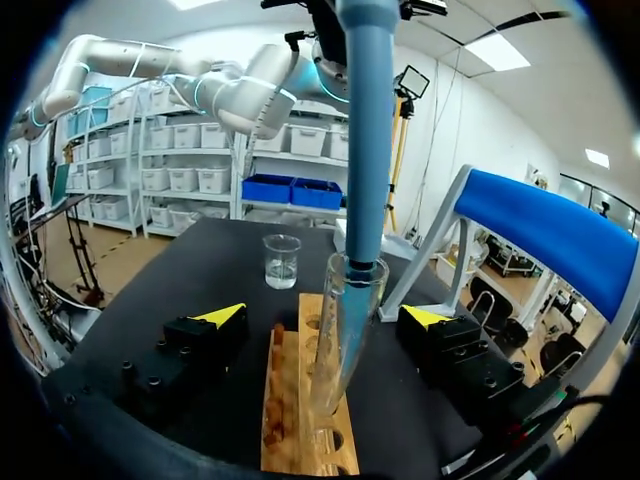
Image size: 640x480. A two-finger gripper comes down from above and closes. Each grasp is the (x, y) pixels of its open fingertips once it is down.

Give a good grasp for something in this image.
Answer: [[257, 255], [304, 259]]

